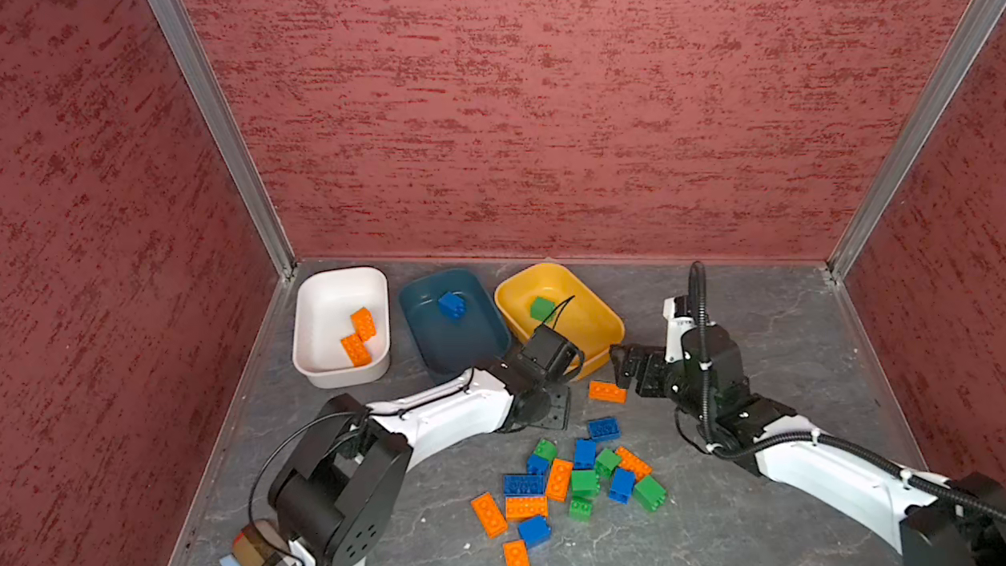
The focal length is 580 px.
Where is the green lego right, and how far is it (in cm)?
(649, 490), 89.9 cm
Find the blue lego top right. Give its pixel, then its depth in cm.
(600, 429), 97.5 cm
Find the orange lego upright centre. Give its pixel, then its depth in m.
(561, 468), 0.942 m
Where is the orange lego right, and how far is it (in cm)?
(641, 470), 93.5 cm
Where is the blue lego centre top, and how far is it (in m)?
(584, 452), 0.948 m
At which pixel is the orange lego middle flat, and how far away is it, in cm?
(517, 507), 88.7 cm
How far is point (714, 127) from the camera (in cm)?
101.1
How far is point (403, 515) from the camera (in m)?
0.898
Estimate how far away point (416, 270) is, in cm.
122.6
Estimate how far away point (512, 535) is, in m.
0.881
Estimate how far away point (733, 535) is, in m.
0.881
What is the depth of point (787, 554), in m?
0.863
